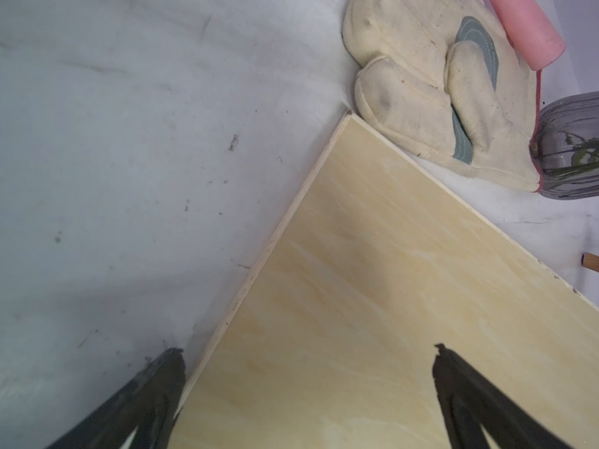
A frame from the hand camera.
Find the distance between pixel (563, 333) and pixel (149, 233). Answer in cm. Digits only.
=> 25.2
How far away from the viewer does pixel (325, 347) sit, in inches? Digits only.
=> 4.4
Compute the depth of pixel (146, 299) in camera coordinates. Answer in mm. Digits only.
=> 95
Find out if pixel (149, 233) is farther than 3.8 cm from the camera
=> yes
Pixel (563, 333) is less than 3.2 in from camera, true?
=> no
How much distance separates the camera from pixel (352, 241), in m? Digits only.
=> 0.120
